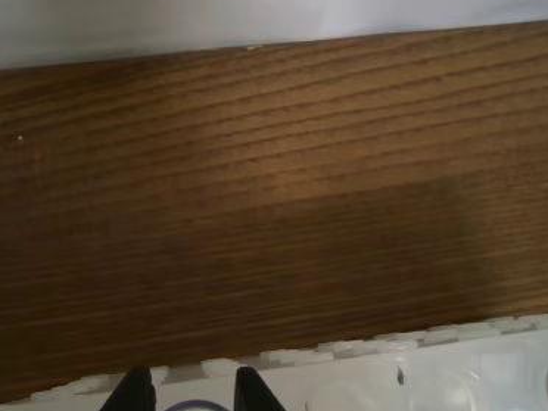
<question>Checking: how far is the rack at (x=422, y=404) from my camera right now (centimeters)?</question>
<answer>Its depth is about 12.1 centimeters.</answer>
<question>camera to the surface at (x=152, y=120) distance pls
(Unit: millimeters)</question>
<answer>Around 220 millimeters.</answer>
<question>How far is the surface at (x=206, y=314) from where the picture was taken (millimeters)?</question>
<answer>It's roughly 200 millimeters from the lens.</answer>
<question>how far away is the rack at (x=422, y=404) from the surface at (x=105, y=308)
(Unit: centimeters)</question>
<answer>About 12.8 centimeters, straight-line.</answer>
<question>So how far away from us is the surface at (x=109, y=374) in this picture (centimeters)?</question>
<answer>About 18.5 centimeters.</answer>
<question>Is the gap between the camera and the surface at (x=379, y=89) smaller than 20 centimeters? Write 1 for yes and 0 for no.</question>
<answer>0</answer>
